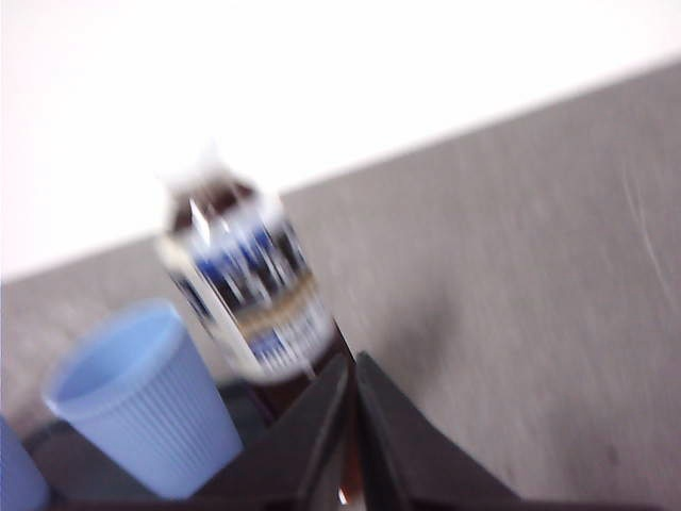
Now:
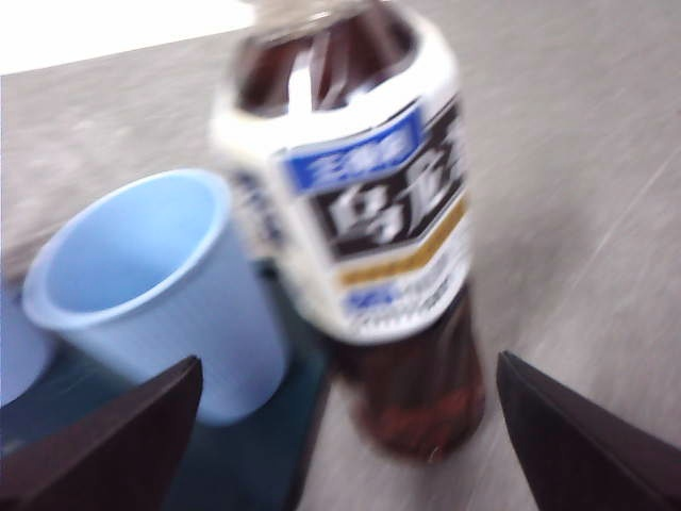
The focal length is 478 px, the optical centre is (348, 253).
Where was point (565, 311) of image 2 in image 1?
[445, 371]
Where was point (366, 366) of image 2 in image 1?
[282, 408]
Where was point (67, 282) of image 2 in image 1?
[68, 396]
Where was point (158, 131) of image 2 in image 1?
[132, 303]
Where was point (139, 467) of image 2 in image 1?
on the gripper
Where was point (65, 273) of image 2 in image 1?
[66, 390]
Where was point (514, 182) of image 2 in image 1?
[407, 291]
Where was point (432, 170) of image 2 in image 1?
[286, 263]
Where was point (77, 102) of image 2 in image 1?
[60, 292]
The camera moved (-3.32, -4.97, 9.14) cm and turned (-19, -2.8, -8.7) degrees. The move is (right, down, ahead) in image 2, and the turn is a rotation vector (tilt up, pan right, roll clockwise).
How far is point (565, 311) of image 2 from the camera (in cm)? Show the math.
In image 1: (445, 371)
Lens distortion: small
Without the rotation = (445, 371) rotated by (19, 2.8, 8.7) degrees = (460, 226)
Disparity in x = 460 - 565 = -105 px
Pixels from centre = 460 - 348 = 112 px
Depth = (focal length · move right - pixels from centre · move ahead) / disparity = (478 · (-3.32) - 112 · 9.14) / (-105) = (-1586.96 - 1023.68) / (-105) = -2610.64 / (-105) = 24.9 cm
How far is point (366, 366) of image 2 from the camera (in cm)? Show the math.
In image 1: (282, 408)
Lens distortion: small
Without the rotation = (282, 408) rotated by (19, 2.8, 8.7) degrees = (298, 235)
Disparity in y = 235 - 366 = -131 px
Pixels from centre = 235 - 253 = -18 px
Depth = (focal length · move down - pixels from centre · move ahead) / disparity = (478 · (-4.97) - (-18) · 9.14) / (-131) = (-2375.66 - (-164.52)) / (-131) = -2211.14 / (-131) = 16.9 cm
